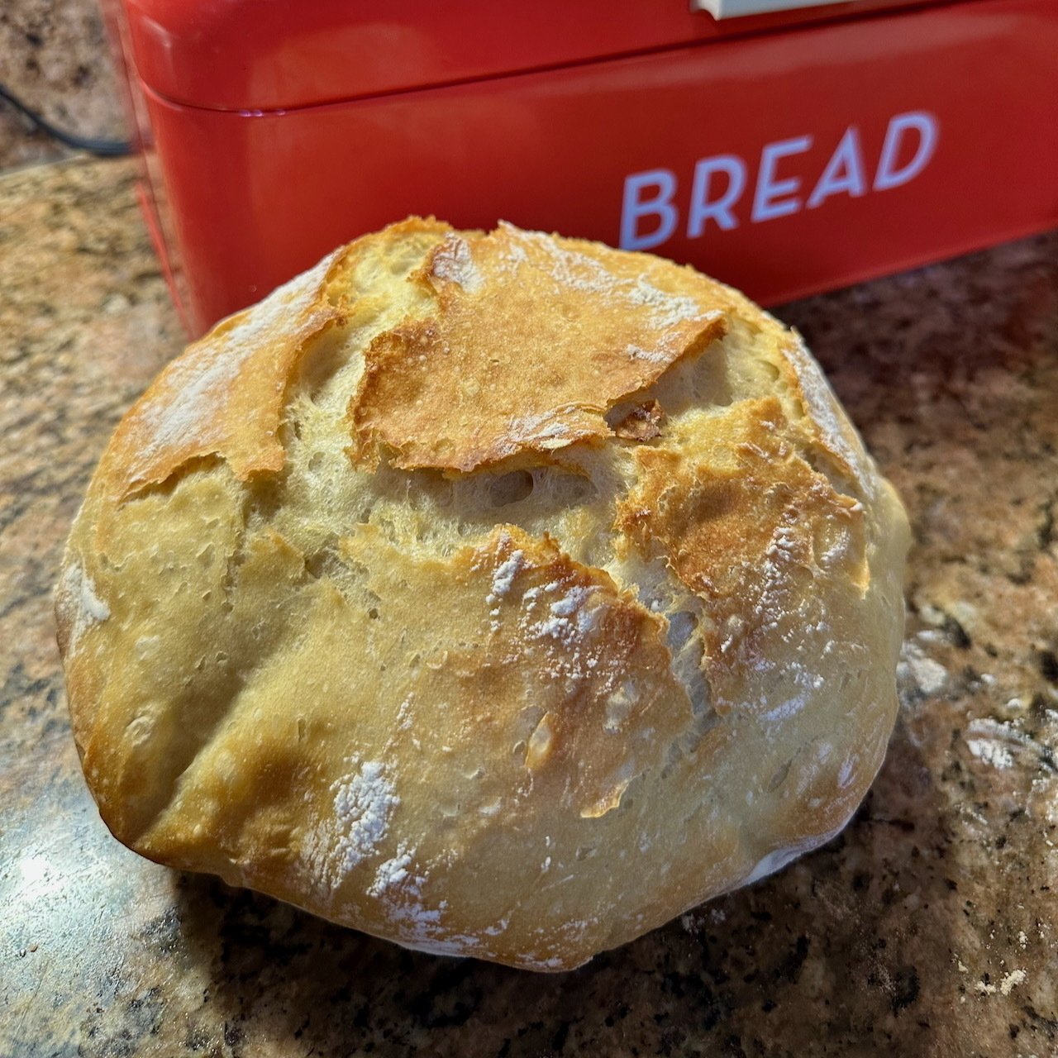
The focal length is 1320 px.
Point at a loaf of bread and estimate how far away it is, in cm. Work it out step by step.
Pixel: (488, 600)
Opposite edges: (63, 619), (900, 574)
Size in pixels = sqrt((900 - 63)^2 + (619 - 574)^2) = 838 px
Actual size: about 21.0 cm
Distance = focal length * actual size / size in pixels = 1320 * 21.0 / 838 = 33.1 cm
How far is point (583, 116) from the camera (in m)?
0.413
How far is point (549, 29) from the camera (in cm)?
39.1
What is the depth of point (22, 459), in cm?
45.4
